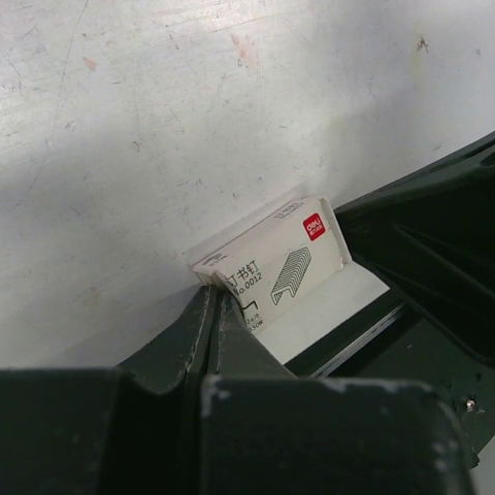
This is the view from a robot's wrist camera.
* **the small white staple box at (276, 262) width estimate (mm):** 32
* **the small white staple box at (276, 262) depth (mm):** 143
